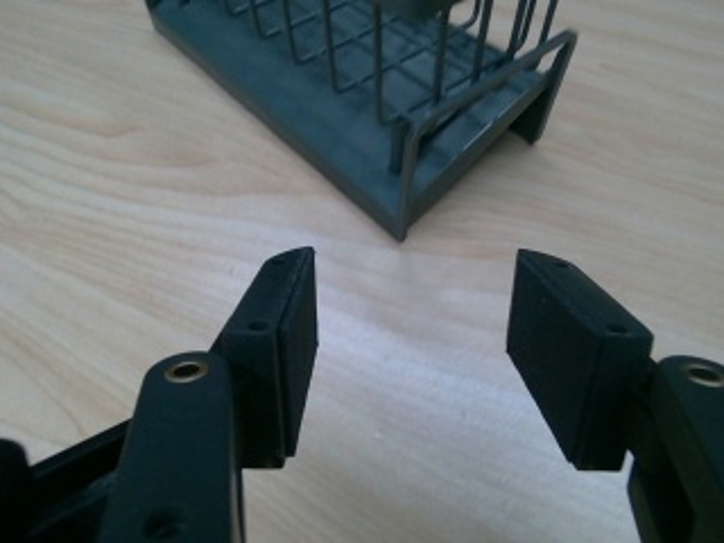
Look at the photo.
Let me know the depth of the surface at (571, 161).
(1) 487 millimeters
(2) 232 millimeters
2
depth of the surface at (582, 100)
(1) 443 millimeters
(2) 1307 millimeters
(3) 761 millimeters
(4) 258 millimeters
4
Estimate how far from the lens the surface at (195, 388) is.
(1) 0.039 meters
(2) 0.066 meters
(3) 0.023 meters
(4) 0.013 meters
2
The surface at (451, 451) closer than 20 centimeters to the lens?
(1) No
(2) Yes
2
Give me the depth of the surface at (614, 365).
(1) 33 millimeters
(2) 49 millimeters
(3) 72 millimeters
3
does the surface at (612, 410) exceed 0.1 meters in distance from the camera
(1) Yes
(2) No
2
